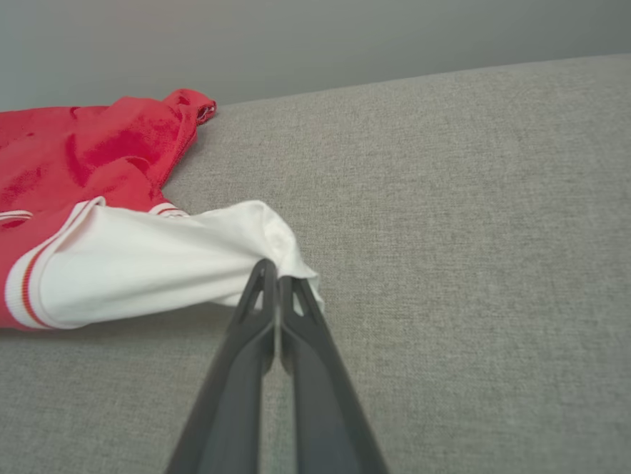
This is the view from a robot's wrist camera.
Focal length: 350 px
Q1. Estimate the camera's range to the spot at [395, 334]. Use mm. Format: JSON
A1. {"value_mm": 155}

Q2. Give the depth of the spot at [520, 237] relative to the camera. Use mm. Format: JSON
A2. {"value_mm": 175}

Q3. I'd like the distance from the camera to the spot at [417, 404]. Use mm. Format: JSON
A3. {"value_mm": 140}

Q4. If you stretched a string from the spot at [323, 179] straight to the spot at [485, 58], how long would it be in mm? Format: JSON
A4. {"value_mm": 338}

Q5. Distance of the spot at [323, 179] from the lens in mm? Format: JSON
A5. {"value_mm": 212}

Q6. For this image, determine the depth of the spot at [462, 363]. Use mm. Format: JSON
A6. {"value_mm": 147}

